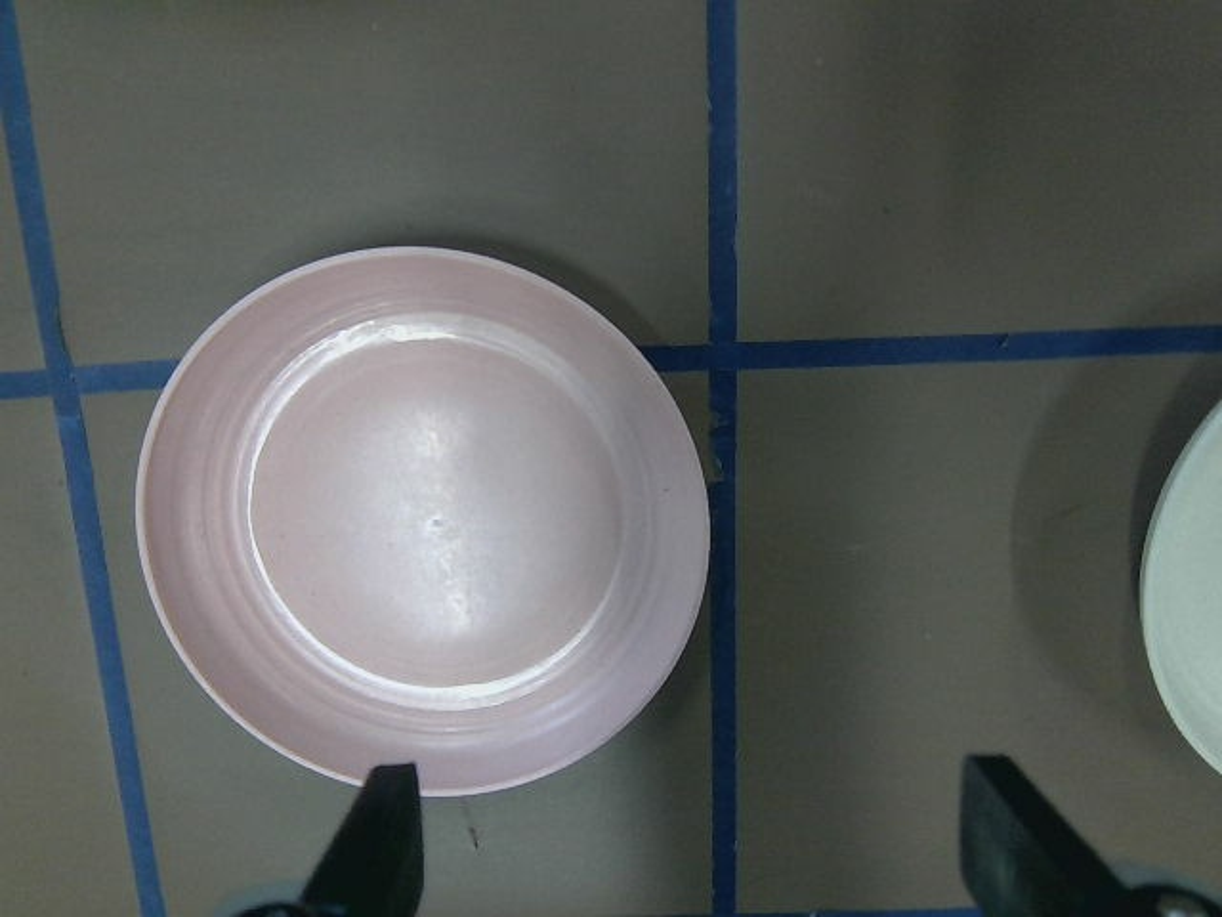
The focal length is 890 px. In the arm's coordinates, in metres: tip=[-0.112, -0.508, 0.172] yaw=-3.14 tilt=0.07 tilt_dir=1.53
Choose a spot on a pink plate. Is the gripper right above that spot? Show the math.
Pink plate: at (421, 545)
Spot straight below the gripper: (653, 527)
Offset right in the picture: about -0.088 m
Offset up in the picture: about -0.005 m
Picture right, in the arm's axes = (cos(yaw), sin(yaw)) = (cos(-3.14), sin(-3.14)) = (-1.000, -0.002)
Picture up, in the arm's axes = (-sin(yaw), cos(yaw)) = (0.002, -1.000)
Move = offset right * picture right + offset up * picture up = -0.088 * (-1.000, -0.002) + (-0.005) * (0.002, -1.000) = (0.088, 0.005) m
Goal = tip + move = (-0.112, -0.508) + (0.088, 0.005) = (-0.024, -0.503) m
Length of the move = sqrt(0.088^2 + 0.005^2) = 0.088 m
Lined up (within 0.02 m)? 0.088 >= 0.02, so no
